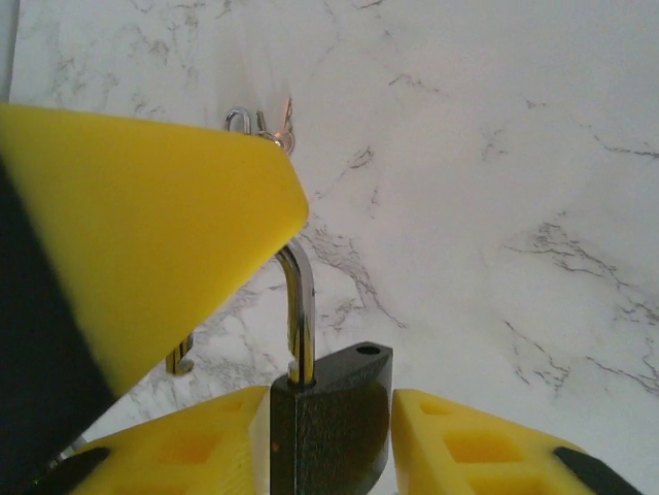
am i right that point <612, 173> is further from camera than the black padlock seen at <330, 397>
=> yes
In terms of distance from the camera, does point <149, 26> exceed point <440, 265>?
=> yes
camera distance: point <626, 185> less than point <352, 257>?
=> yes
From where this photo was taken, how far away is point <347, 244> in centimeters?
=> 19.3
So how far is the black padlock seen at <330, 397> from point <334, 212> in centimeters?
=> 12.6
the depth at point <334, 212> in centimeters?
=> 19.7
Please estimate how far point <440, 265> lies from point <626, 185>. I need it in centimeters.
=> 6.9
